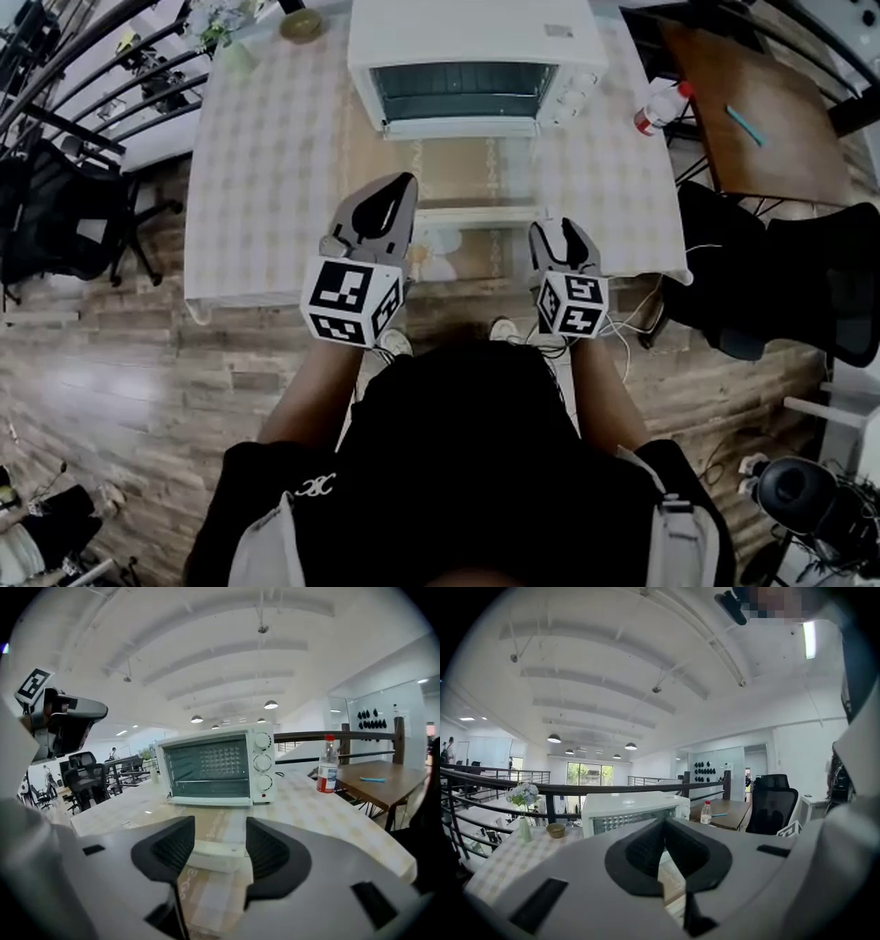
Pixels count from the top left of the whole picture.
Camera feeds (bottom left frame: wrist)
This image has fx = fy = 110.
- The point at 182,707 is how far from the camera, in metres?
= 5.183
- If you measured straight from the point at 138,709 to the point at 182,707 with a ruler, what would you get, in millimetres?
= 2387
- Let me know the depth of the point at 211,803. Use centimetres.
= 36.8
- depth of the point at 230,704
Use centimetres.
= 536.8
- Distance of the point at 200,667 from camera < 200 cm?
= No.
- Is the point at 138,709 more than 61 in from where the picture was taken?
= Yes.
